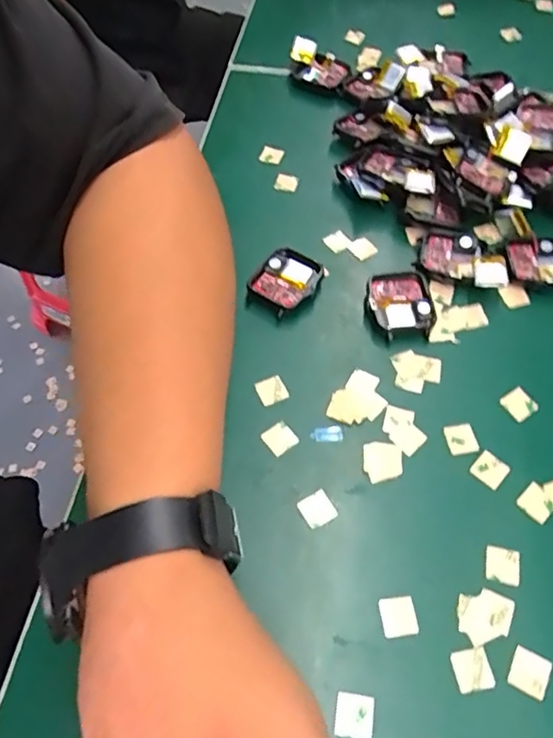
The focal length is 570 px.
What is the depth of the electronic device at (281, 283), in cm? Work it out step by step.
Edge pixels: (309, 258), (278, 318)
Physical size ≈ 4.3 cm
Size in the image = √((309 − 278)² + (318 − 258)²) = 68 px
Distance = focal length × physical size ÷ size in the image = 570 × 4.3 ÷ 68 = 36.0 cm
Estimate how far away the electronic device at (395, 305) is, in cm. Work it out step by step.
Edge pixels: (364, 306), (433, 306)
Physical size ≈ 4.3 cm
Size in the image = 433 − 364 = 69 px
Distance = focal length × physical size ÷ size in the image = 570 × 4.3 ÷ 69 = 35.5 cm
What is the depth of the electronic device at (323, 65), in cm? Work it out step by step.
Edge pixels: (292, 41), (346, 79)
Physical size ≈ 5.5 cm
Size in the image = √((346 − 292)² + (79 − 41)²) = 66 px
Distance = focal length × physical size ÷ size in the image = 570 × 5.5 ÷ 66 = 47.5 cm
